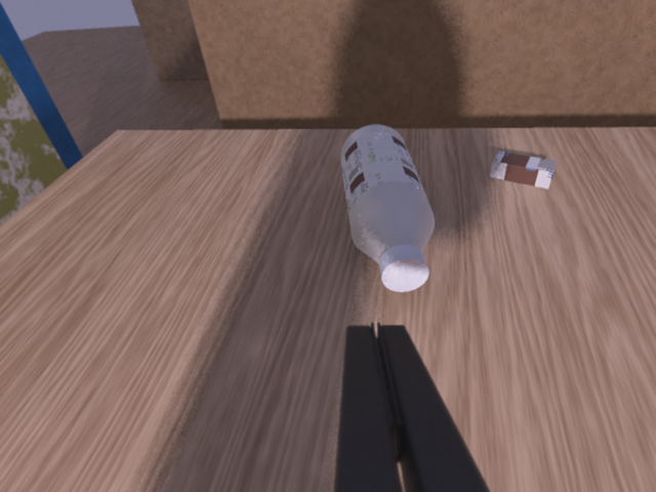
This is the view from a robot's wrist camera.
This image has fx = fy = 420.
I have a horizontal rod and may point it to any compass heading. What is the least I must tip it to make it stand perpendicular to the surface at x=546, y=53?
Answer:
0°
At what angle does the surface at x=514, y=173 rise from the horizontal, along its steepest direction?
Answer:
90°
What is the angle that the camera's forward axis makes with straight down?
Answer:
50°
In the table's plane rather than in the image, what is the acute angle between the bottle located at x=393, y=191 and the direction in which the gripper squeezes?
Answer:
87°
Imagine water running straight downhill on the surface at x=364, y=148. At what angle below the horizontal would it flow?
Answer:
22°
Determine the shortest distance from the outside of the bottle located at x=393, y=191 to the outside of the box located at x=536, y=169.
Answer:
3.1 inches
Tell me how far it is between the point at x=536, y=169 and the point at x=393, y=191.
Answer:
6.4 inches
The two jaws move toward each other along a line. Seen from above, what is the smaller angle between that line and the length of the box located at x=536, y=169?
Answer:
32°
